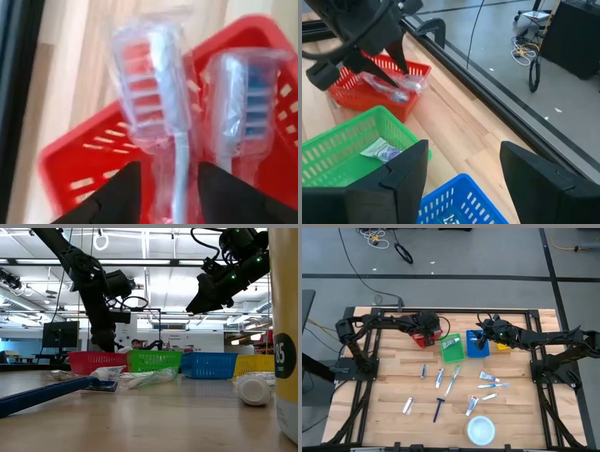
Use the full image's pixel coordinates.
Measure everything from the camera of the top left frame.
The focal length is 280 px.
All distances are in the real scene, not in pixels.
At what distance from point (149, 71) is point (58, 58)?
0.414ft

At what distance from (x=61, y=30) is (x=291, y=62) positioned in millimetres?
158

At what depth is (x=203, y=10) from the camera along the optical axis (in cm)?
15.8

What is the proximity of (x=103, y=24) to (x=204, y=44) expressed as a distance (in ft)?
0.340

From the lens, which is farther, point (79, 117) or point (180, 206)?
point (79, 117)

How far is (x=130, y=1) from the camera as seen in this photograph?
177mm

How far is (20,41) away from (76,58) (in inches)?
1.70

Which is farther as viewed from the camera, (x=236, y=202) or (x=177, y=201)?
(x=177, y=201)

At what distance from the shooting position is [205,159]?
0.103m

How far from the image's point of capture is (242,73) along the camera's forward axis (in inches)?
3.60

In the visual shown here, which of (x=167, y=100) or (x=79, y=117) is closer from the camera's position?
(x=167, y=100)

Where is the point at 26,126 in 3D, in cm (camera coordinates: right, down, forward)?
(-9.1, 1.1, 20.5)

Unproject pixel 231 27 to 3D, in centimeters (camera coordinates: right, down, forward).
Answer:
(2.8, -2.9, 9.6)

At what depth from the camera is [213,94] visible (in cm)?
9.5

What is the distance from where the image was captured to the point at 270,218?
0.061 metres

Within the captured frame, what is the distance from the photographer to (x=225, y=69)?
0.303 ft

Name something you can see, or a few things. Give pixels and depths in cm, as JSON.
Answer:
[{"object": "wrapped toothbrush", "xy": [157, 100], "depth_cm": 9.2}]

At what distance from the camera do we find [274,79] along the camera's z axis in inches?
3.65
